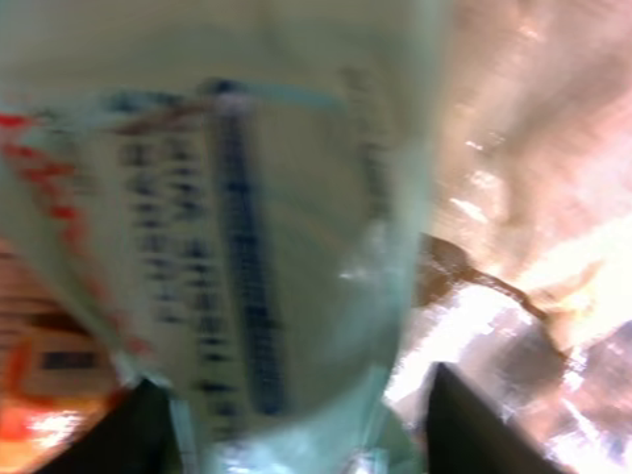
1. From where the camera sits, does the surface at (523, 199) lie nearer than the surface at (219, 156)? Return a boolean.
False
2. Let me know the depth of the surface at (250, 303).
6.6 cm.
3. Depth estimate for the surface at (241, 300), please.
It's roughly 6.6 cm from the lens.
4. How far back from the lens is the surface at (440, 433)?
Maybe 7.5 cm.
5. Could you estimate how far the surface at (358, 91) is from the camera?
About 7.1 cm.
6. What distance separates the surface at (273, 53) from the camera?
About 6.7 cm from the camera.
